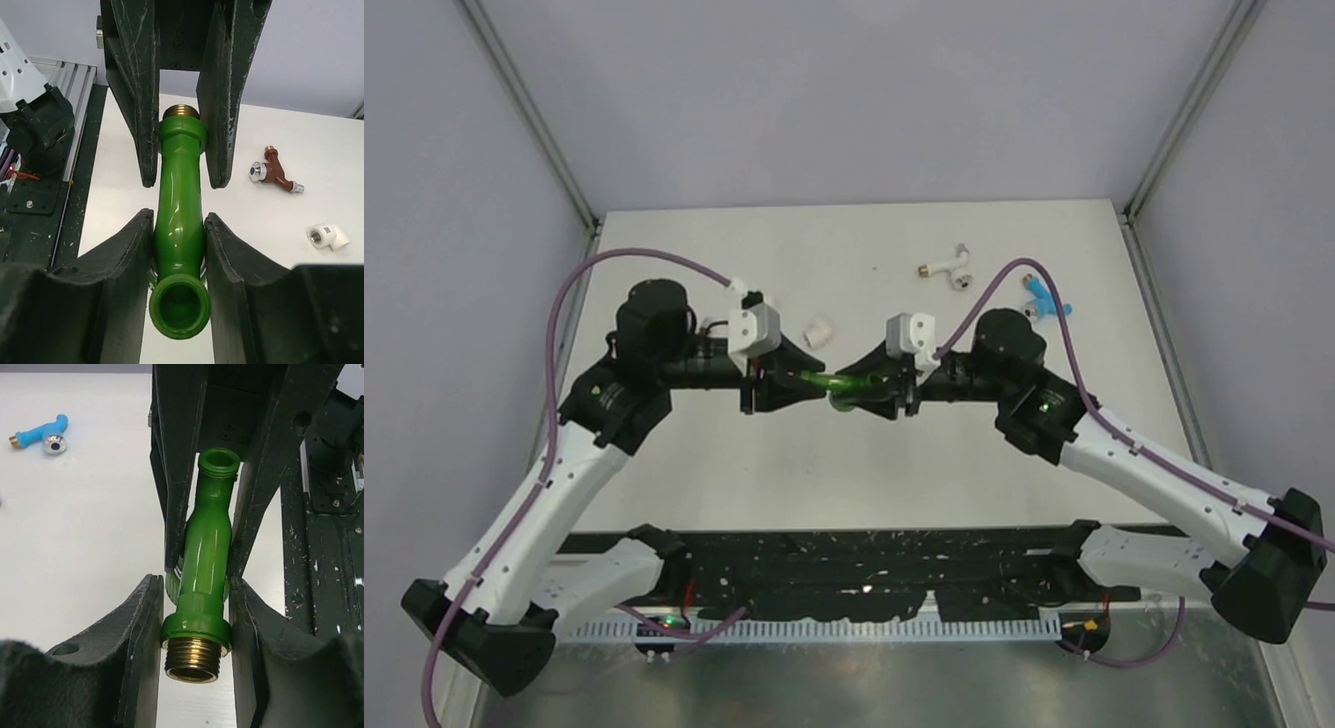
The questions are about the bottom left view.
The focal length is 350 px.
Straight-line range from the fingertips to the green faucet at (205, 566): 14 mm.
